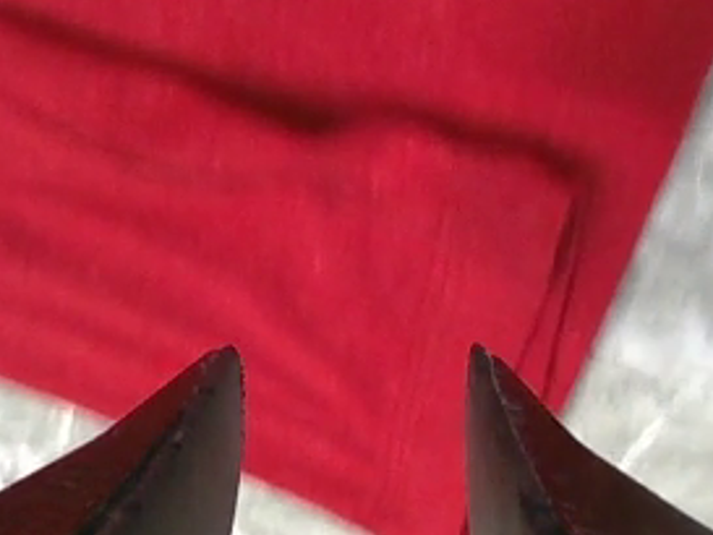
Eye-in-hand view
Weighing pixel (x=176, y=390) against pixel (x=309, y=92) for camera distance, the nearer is pixel (x=176, y=390).
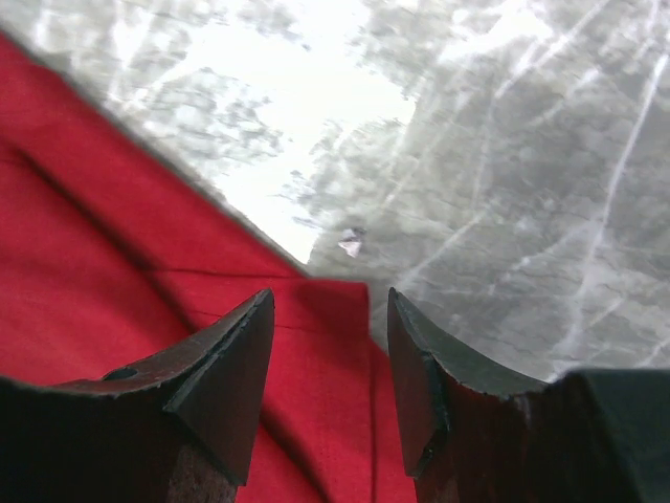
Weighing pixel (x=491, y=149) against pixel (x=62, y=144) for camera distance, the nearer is pixel (x=491, y=149).
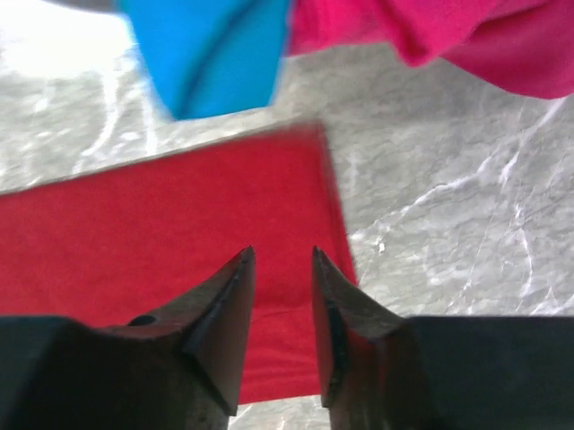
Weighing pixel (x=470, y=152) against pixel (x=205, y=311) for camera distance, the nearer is pixel (x=205, y=311).
